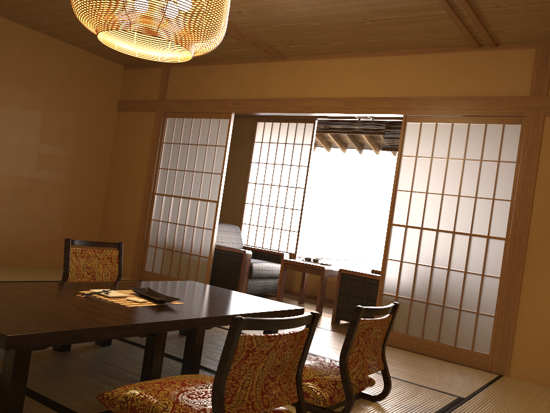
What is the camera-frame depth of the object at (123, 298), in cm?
301.0
